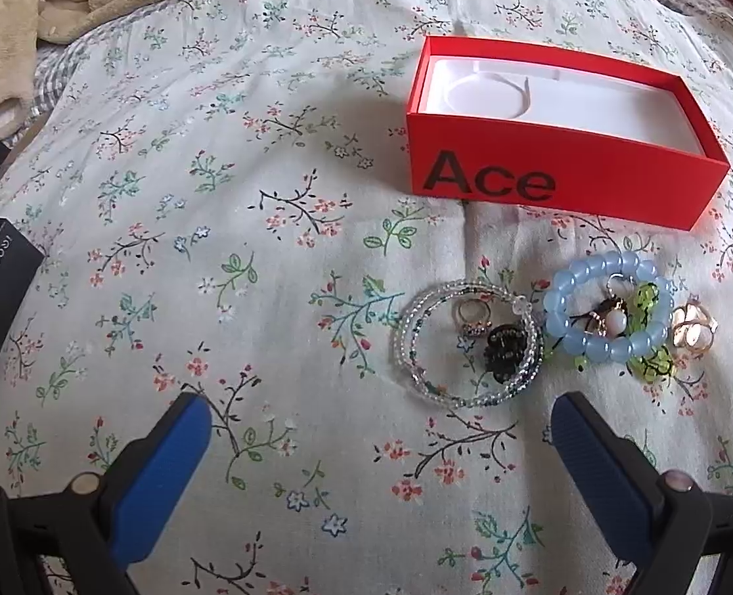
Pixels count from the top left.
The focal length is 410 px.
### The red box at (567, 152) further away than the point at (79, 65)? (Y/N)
N

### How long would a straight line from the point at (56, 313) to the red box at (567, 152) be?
approx 31.0cm

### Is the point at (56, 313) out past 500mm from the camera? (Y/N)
N

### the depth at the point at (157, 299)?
Its depth is about 20.3cm.

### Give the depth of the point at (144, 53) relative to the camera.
Maybe 40.3cm.

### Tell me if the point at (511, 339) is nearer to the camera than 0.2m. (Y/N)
Y

